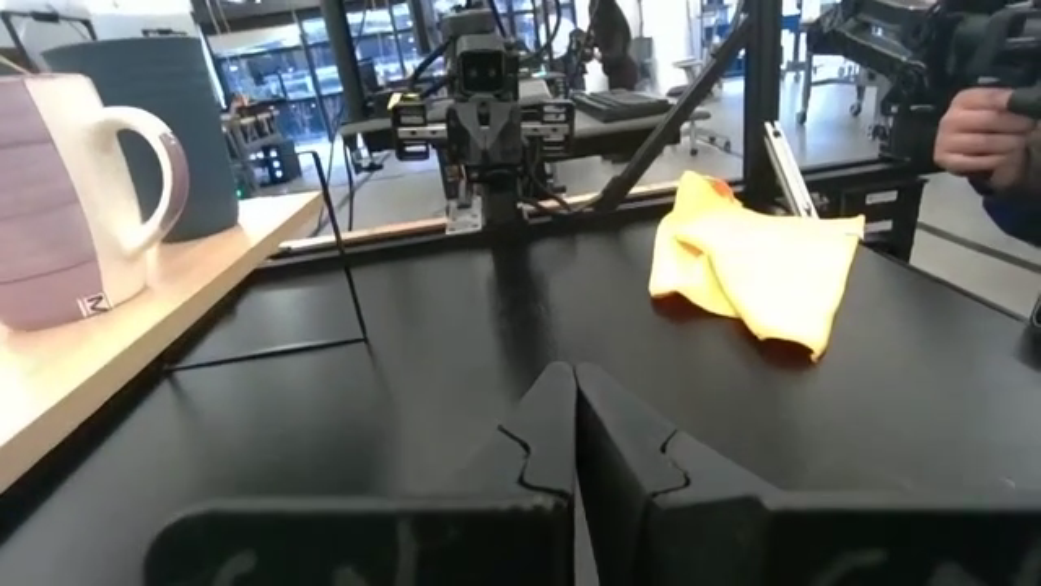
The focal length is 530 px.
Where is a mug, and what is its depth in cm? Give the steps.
Pixel: (77, 241)
Opposite edges: (94, 90), (94, 314)
Span in the image = 314 - 90 = 224 px
True span: about 10.5 cm
Distance from the camera = focal length * true span / span in the image = 530 * 10.5 / 224 = 24.8 cm
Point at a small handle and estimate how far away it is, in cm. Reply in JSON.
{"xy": [121, 119], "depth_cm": 23.7}
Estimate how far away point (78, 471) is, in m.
0.390
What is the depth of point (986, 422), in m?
0.301
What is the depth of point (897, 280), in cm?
46.4
